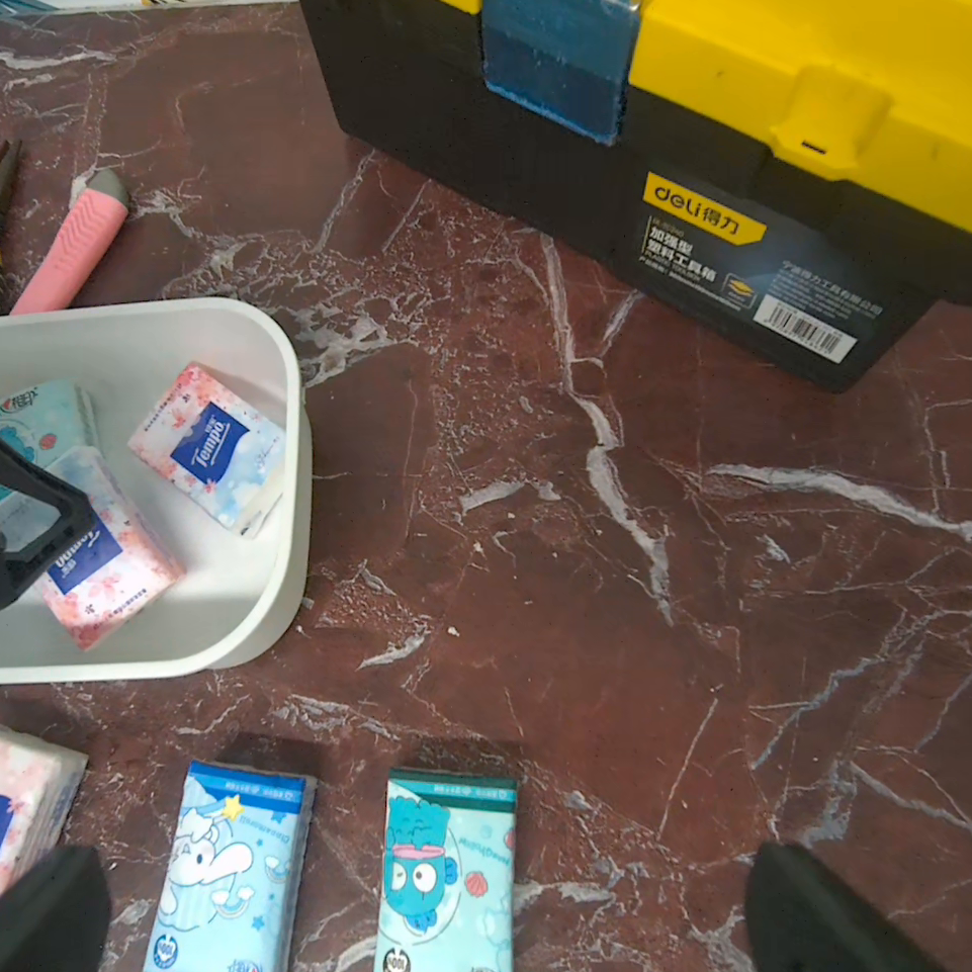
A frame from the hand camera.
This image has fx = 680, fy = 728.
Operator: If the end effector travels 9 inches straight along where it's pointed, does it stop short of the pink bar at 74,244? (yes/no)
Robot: yes
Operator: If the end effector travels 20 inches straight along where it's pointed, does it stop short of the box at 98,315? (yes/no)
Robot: no
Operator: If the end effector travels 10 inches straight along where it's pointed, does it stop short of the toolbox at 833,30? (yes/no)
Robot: no
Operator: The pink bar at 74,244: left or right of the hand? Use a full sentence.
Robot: In the photo, the pink bar at 74,244 is found to the left of the gripper.
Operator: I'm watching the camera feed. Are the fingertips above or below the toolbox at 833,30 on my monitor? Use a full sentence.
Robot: In the image, the fingertips are below the toolbox at 833,30.
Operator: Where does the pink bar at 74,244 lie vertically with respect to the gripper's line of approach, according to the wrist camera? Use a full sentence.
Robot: In the wrist camera image, the vertical offset of the pink bar at 74,244 from the gripper's pointing line is 1.1 inches up.
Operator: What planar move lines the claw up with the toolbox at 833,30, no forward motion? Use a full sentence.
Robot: Before approaching the toolbox at 833,30, the arm must first move 4.9 inches right and 4.4 inches up.
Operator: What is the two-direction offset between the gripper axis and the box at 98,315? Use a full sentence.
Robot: To line the gripper up with the box at 98,315, it should move 6.3 inches left and 0.4 inches up.
